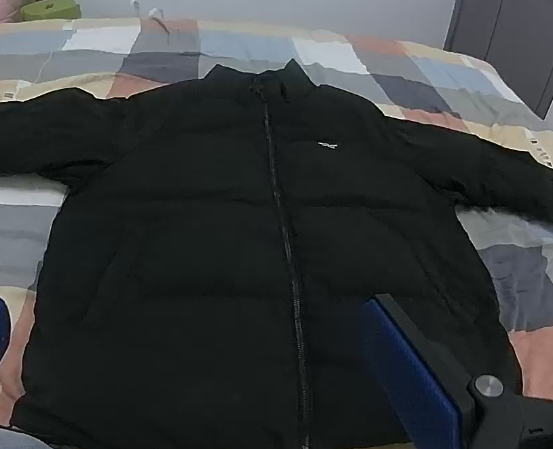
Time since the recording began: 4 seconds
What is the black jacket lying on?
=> A multicoloured checked bed cover
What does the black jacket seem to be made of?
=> It seems to be made of padded, quilted fabric.
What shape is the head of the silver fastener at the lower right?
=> The head of the silver fastener is round.
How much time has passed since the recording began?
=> 4 seconds
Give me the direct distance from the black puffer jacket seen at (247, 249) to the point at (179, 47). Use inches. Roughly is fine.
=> 27 inches
